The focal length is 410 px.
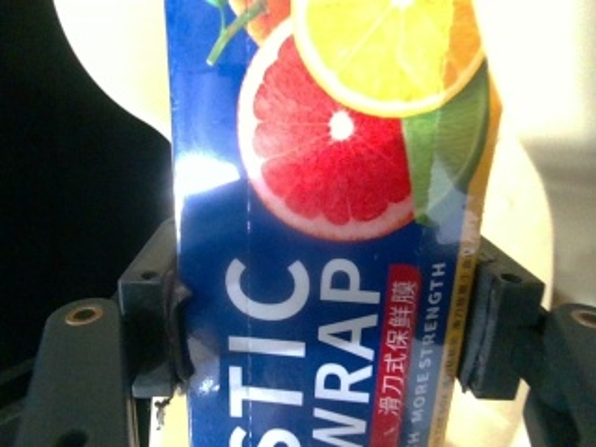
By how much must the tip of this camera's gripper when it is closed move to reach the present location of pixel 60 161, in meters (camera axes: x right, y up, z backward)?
(-0.526, 0.147, -0.742)

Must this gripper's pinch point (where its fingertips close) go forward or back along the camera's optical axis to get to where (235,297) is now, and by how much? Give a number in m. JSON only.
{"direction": "back", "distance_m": 0.037}

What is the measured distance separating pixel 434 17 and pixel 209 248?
52mm

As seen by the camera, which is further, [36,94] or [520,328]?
[36,94]

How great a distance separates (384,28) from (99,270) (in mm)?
995

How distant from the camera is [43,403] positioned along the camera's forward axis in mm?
50

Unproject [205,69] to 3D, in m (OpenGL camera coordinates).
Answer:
(-0.015, 0.025, -0.066)

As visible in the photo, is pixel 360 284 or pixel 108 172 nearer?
pixel 360 284

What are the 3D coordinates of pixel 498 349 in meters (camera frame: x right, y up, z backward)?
(0.037, -0.023, -0.077)

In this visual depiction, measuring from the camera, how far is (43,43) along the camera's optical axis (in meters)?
0.808

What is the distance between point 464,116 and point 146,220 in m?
0.902

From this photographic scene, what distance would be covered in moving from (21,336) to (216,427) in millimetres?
966

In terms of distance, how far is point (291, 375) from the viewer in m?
0.079

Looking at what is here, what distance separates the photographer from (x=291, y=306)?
0.247ft

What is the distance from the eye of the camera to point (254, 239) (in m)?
0.072

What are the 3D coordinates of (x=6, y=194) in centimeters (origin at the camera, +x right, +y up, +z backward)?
(-59.4, 5.9, -77.6)

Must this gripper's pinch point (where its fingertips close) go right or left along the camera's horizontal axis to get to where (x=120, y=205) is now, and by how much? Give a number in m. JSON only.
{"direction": "left", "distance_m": 0.410}

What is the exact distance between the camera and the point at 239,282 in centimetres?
7.5

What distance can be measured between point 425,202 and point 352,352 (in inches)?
1.22

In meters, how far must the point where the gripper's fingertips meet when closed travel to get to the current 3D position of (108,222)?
0.907

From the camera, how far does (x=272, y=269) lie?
74mm

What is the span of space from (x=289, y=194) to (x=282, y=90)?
0.056 ft

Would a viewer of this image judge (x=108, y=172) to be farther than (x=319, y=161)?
Yes

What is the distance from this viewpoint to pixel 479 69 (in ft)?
0.209

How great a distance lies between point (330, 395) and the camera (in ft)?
0.261
